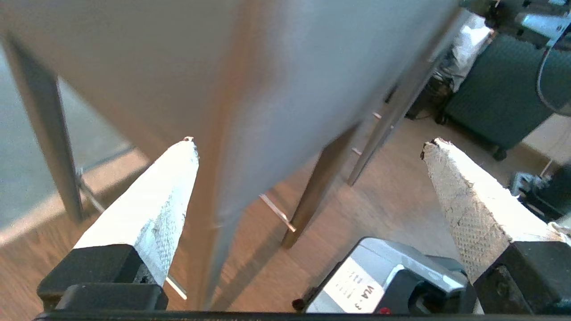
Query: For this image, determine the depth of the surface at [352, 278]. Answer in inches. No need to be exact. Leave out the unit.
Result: 23
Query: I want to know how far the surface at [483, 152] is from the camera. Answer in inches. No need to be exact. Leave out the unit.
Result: 58
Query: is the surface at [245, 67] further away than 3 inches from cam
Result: Yep.
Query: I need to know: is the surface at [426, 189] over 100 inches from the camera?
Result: Nope.
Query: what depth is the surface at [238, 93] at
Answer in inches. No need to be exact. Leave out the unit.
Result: 7
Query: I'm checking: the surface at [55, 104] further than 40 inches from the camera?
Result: Nope.
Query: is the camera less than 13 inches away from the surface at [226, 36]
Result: Yep.
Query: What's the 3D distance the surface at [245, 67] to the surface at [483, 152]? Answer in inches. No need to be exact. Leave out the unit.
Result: 66
